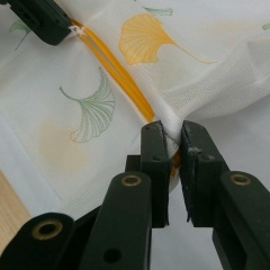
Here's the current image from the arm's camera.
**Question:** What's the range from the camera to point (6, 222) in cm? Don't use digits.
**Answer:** nineteen centimetres

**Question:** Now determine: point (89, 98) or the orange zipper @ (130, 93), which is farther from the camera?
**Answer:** point (89, 98)

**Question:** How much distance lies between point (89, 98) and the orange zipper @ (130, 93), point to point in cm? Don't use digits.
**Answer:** five centimetres

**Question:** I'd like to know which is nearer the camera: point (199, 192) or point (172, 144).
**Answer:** point (199, 192)

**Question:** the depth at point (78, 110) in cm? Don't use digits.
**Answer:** twenty centimetres

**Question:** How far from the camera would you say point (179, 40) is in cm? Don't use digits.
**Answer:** nineteen centimetres

